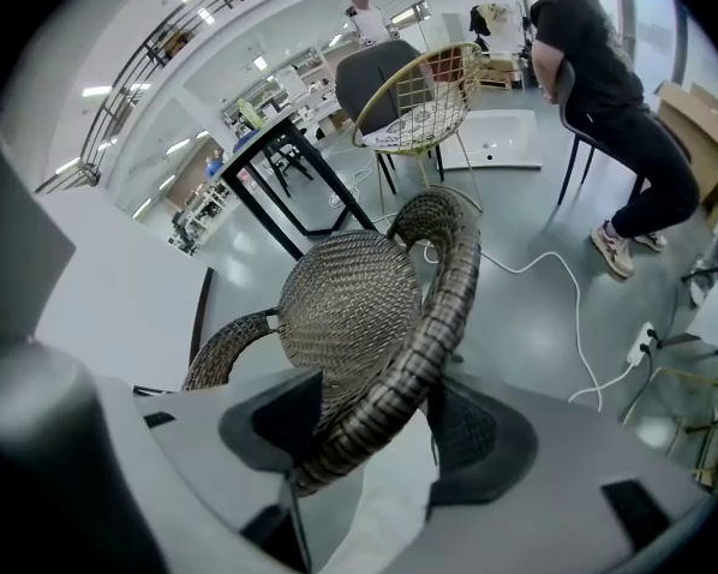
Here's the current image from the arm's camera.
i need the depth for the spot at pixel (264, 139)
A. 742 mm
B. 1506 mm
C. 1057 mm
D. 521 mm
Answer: D. 521 mm
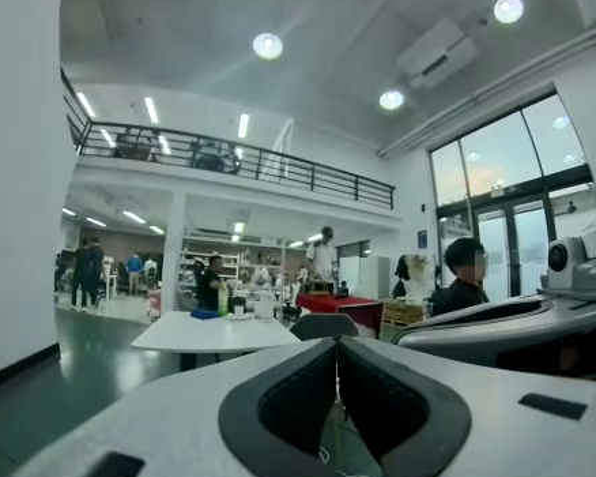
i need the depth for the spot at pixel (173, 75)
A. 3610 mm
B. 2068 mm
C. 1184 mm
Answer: A. 3610 mm
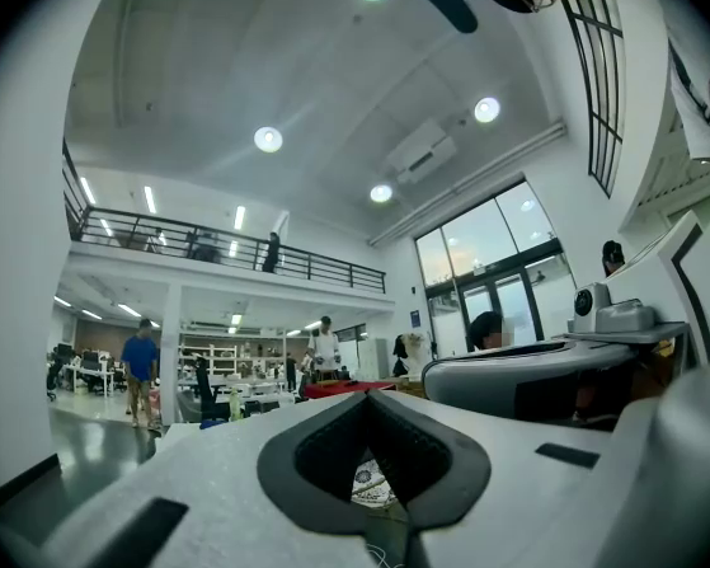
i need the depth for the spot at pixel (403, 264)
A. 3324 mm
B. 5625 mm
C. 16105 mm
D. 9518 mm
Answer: B. 5625 mm
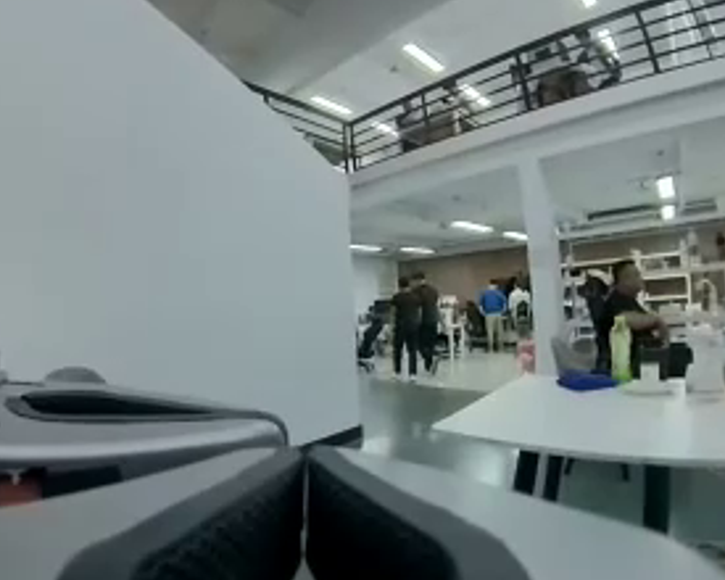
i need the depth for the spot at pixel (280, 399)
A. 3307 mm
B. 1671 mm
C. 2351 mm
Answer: C. 2351 mm
